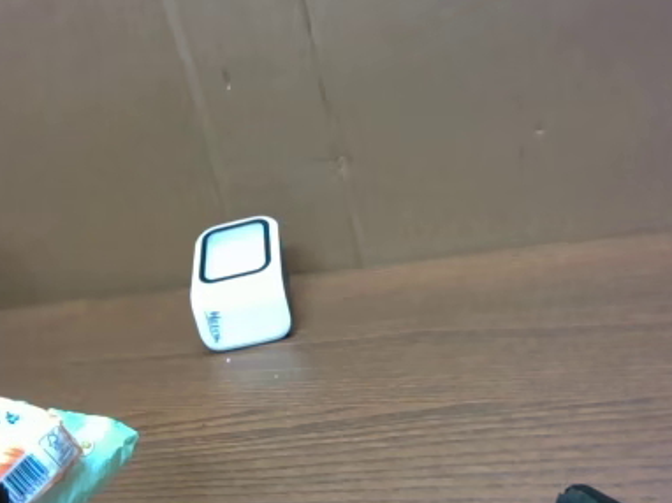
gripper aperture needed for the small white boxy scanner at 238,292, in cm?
A gripper closing on the small white boxy scanner at 238,292 needs an opening of about 8.9 cm.
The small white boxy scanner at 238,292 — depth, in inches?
The range from the camera to the small white boxy scanner at 238,292 is 20.9 in.
